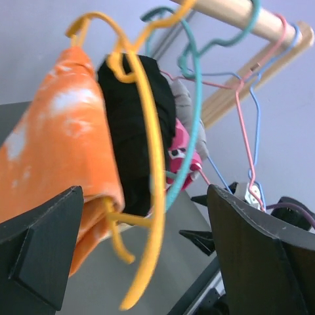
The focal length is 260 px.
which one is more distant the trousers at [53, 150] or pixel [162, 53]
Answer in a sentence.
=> Out of the trousers at [53, 150] and pixel [162, 53], the one further from the camera is pixel [162, 53].
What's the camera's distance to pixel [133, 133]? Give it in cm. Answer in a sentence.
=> From where the picture was taken, pixel [133, 133] is about 32.3 cm away.
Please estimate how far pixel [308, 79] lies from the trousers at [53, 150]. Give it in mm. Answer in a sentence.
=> Pixel [308, 79] and the trousers at [53, 150] sit about 680 mm from each other.
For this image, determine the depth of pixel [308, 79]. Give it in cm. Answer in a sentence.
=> From the lens, pixel [308, 79] is about 68.3 cm away.
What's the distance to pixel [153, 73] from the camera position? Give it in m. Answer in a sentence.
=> Relative to the camera, pixel [153, 73] sits at a depth of 0.374 m.
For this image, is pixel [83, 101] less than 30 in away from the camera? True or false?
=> True.
